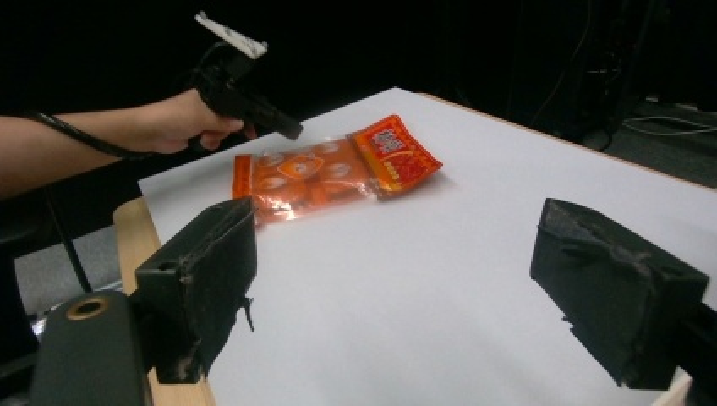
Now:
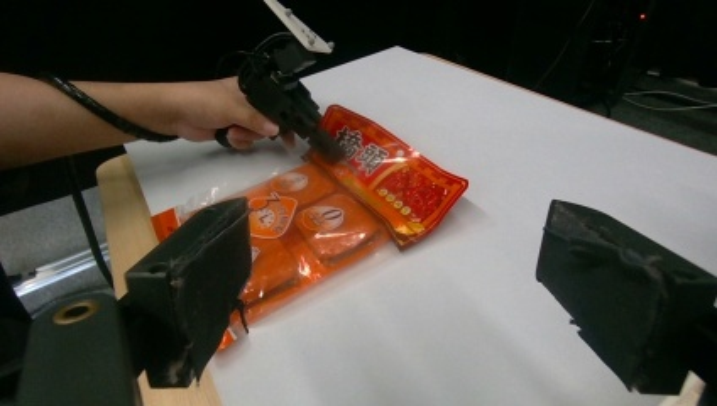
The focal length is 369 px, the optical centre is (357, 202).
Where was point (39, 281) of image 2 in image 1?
hidden
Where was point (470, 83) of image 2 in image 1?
[463, 121]
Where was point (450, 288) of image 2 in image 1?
[442, 319]
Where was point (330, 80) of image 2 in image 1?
[331, 121]
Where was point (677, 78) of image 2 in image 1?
[676, 104]
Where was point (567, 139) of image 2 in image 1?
[554, 172]
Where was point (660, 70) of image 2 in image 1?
[658, 96]
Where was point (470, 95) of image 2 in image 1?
[463, 132]
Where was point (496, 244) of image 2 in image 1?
[486, 275]
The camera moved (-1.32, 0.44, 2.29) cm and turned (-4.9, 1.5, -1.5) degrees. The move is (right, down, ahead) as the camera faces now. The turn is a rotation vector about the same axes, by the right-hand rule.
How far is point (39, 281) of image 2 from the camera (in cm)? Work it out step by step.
In image 1: hidden, so can't triangulate
Estimated depth ≈ 115.8 cm
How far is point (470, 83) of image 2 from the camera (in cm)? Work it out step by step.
In image 1: (463, 121)
Lens distortion: small
With the camera's turn undone = (463, 121) rotated by (4.9, -1.5, 1.5) degrees = (457, 91)
Shift in x = 457 − 470 = -13 px
Pixels from centre = 457 − 357 = 100 px
Depth = (focal length × move right − pixels from centre × move ahead) ÷ shift = (369 × (-1.32) − 100 × 2.29) ÷ (-13) = (-487.08 − 229) ÷ (-13) = -716.08 ÷ (-13) = 55.1 cm
